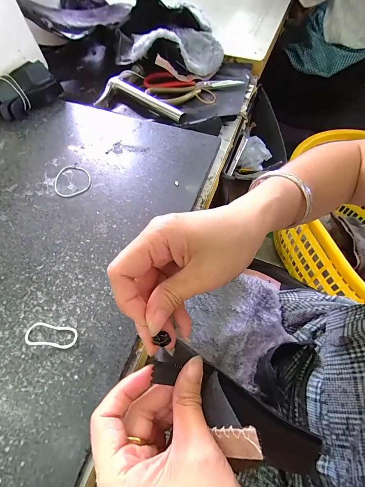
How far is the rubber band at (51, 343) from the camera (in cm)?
25.2
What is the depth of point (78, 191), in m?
0.355
